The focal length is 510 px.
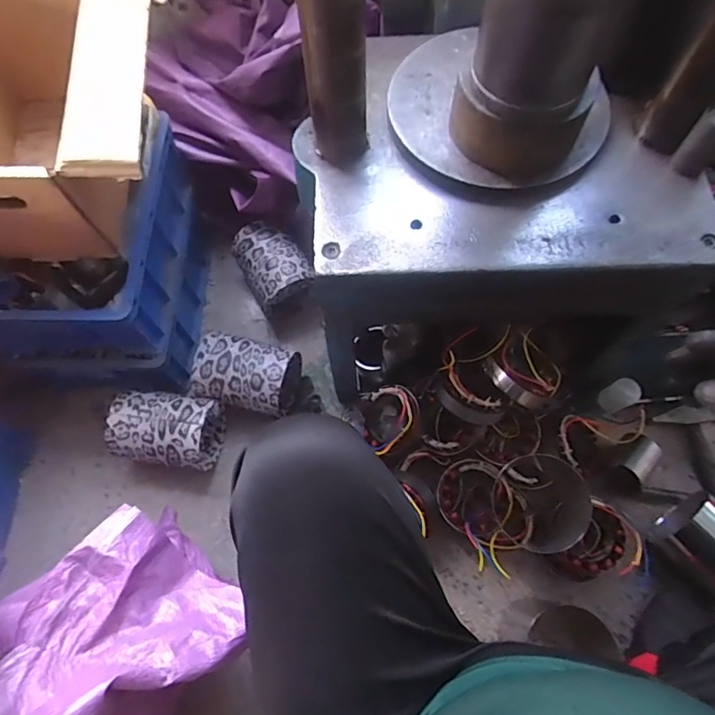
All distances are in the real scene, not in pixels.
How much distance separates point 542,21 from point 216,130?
0.611 m

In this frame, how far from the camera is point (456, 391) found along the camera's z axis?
2.596 feet

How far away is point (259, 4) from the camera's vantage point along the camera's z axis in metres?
0.928

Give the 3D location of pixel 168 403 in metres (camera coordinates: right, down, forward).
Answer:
(-0.316, 0.078, 0.849)

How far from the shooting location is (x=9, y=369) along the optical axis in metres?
0.861

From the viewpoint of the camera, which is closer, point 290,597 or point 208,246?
point 290,597

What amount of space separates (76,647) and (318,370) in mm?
597

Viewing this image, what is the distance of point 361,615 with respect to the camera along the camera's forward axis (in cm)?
41.1

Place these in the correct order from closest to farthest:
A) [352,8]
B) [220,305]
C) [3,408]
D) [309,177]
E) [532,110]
[352,8], [532,110], [309,177], [3,408], [220,305]

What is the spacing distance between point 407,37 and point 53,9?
0.507m

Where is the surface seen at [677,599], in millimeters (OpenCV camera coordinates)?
(494, 372, 782)

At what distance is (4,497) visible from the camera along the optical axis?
0.860 meters

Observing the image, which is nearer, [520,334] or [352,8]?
[352,8]

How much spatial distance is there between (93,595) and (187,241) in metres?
0.649

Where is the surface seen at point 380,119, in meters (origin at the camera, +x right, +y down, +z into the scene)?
(0.030, -0.301, 0.642)

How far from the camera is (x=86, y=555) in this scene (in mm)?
540

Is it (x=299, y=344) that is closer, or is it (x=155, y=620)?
(x=155, y=620)

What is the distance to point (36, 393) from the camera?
2.928 ft

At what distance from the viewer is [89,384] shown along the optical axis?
891 millimetres

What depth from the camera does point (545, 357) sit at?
0.858 metres

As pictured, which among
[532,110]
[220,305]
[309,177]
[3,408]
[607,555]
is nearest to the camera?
[532,110]

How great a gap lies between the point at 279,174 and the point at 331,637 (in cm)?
74.9

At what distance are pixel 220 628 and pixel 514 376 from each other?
0.536 m
